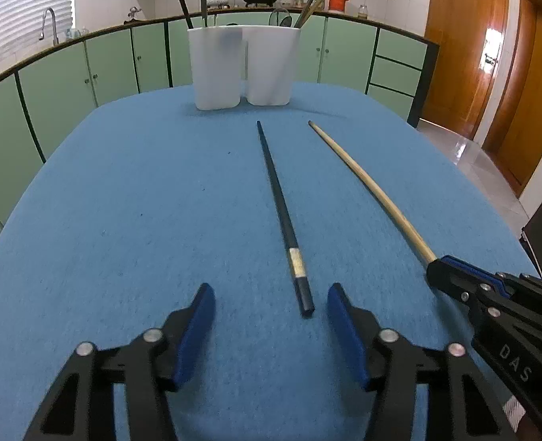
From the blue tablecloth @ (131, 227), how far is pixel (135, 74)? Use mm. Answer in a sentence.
Measured in 3D, the distance from the blue tablecloth @ (131, 227) to pixel (135, 74) is 1899 mm.
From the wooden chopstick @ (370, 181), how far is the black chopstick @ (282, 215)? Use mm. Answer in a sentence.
Measured in 3D, the distance from the wooden chopstick @ (370, 181) to the black chopstick @ (282, 215) is 92 mm.
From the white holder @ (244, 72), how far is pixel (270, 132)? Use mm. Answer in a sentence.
Measured in 3D, the distance from the white holder @ (244, 72) to pixel (270, 132) is 121 mm.
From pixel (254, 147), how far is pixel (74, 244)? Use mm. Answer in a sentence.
Measured in 3D, the distance from pixel (254, 147) to pixel (74, 244) is 189 mm.
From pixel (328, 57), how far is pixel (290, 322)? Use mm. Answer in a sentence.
Measured in 3D, the distance from pixel (328, 57) to pixel (290, 322) is 1862 mm.
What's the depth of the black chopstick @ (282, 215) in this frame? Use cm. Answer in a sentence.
The estimated depth of the black chopstick @ (282, 215) from the camera is 16.5 cm.
